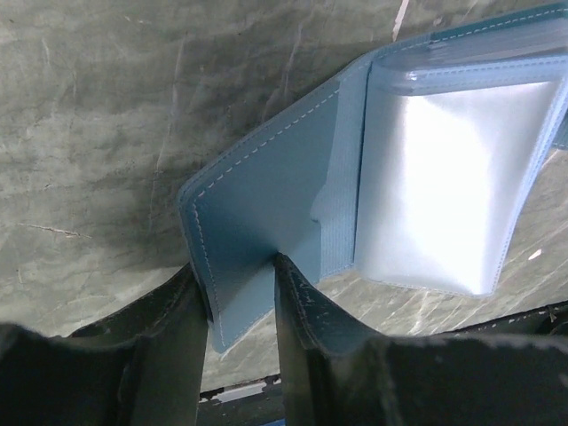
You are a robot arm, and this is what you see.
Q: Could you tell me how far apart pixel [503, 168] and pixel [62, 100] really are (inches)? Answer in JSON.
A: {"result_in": 5.4}
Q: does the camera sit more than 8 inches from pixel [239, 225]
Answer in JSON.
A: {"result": false}
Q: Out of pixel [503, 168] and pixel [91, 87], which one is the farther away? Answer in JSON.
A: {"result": "pixel [503, 168]"}
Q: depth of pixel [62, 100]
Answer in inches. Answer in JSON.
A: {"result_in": 3.8}
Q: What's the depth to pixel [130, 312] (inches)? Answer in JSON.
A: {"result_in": 3.3}
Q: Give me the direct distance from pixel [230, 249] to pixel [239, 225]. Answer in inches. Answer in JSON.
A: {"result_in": 0.3}
